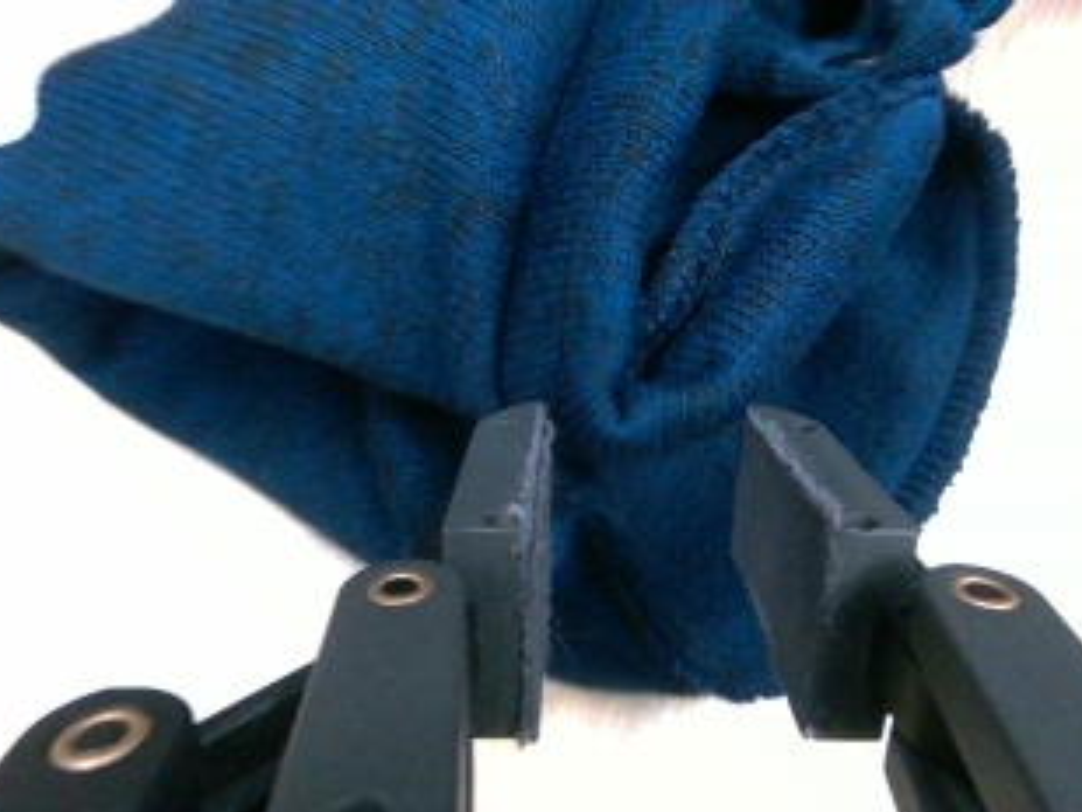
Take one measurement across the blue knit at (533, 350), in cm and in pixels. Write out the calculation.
Real size ≈ 19.2 cm
Endpoints: (50, 350), (996, 350)
Size in the image = 996 - 50 = 946 px
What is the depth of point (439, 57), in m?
0.132
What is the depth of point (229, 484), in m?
0.157
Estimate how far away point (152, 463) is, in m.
0.157
